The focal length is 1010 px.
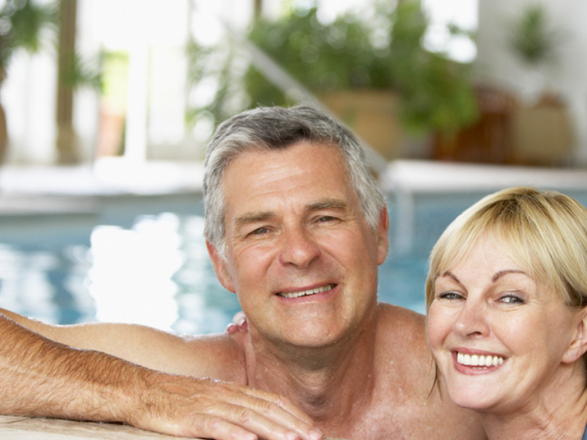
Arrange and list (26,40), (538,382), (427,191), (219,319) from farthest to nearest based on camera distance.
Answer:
(427,191)
(26,40)
(219,319)
(538,382)

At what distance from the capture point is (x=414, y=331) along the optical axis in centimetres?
216

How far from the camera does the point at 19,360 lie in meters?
1.69

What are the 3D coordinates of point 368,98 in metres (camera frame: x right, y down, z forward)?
(0.71, -1.14, 9.43)

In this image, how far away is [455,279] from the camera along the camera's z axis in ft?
5.78

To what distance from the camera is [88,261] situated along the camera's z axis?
5.52m

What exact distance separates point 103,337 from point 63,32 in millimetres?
9437

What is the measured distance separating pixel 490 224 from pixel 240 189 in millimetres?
469

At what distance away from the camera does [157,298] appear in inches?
189

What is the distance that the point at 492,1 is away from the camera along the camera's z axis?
16.2 m

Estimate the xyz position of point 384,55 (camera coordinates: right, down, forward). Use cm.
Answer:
(88, -159, 972)

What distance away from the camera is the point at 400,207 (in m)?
6.86

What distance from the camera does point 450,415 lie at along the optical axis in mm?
2094

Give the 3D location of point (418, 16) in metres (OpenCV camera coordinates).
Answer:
(1.23, -2.01, 9.90)

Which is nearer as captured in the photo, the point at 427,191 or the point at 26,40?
the point at 26,40

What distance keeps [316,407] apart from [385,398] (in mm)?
173

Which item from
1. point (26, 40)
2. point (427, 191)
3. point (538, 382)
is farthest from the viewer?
point (427, 191)

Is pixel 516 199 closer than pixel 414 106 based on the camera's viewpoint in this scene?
Yes

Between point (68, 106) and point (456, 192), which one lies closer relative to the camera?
point (456, 192)

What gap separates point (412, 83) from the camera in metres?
9.63

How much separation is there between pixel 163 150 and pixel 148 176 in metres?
3.08

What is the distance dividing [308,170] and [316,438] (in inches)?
22.3

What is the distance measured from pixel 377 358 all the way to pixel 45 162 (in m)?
9.57
